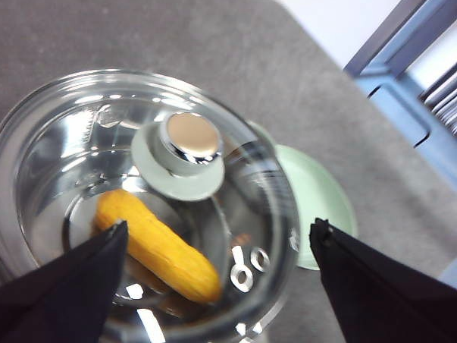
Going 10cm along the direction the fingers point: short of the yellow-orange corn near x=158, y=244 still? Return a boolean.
true

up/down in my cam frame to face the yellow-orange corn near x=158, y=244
It's down.

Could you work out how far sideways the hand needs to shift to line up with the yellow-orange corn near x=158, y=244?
About 5.2cm left.

